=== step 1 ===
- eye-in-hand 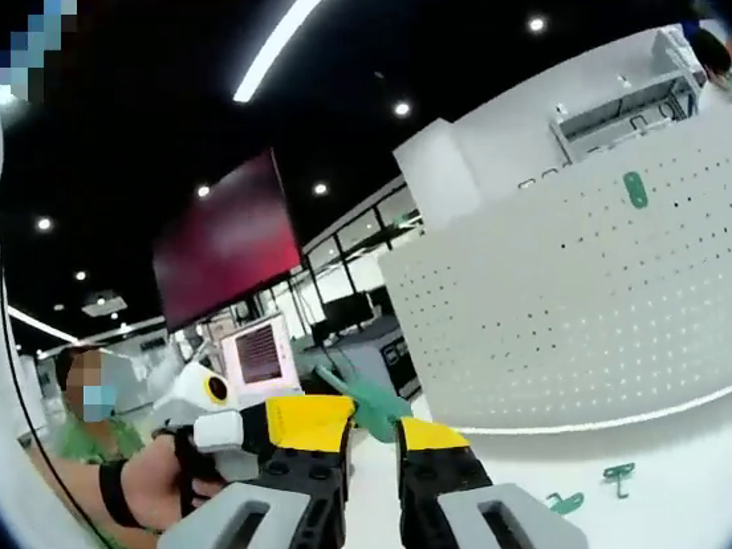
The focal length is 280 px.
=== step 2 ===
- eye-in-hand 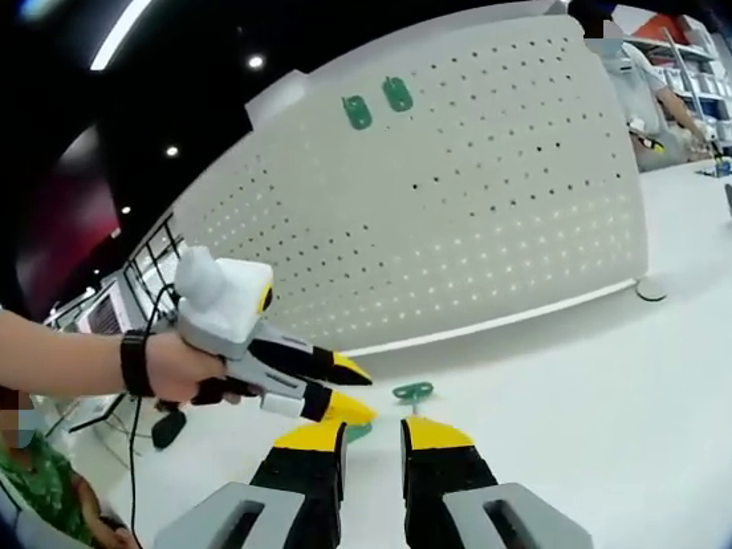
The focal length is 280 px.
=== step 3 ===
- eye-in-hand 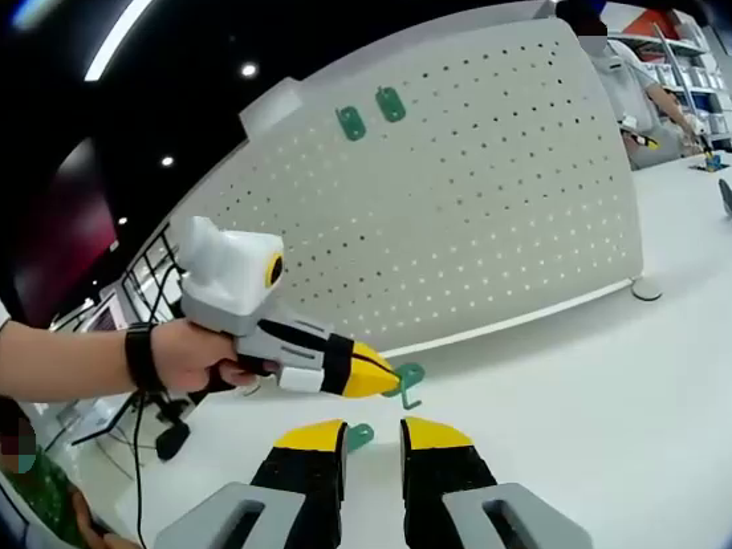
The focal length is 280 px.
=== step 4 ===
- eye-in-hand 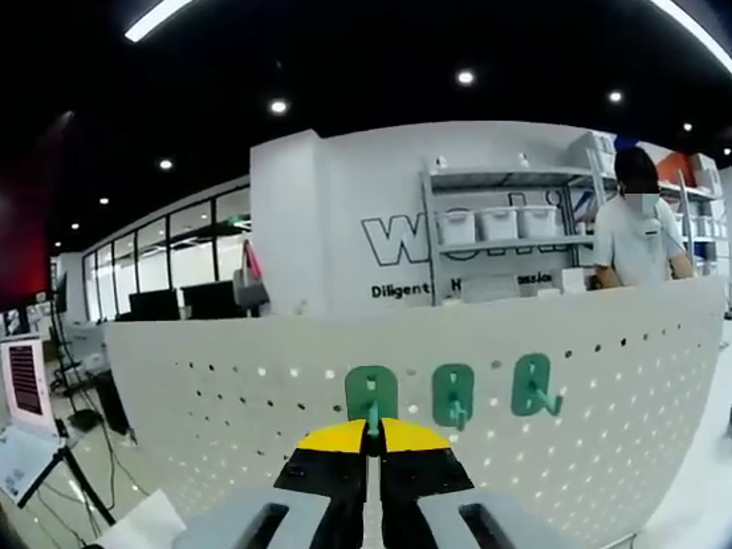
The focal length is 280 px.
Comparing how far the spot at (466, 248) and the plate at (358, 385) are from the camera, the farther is the spot at (466, 248).
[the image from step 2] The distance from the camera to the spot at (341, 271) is thirty-eight centimetres.
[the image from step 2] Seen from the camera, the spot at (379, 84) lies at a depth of twenty-seven centimetres.
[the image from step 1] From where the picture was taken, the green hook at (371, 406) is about thirteen centimetres away.
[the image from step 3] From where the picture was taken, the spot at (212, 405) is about forty-nine centimetres away.
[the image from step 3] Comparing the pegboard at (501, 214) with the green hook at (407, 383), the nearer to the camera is the green hook.
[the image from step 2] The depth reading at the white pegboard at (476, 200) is thirty centimetres.
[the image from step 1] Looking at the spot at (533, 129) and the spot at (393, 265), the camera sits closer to the spot at (393, 265).
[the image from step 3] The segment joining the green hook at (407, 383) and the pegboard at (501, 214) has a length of twenty-two centimetres.
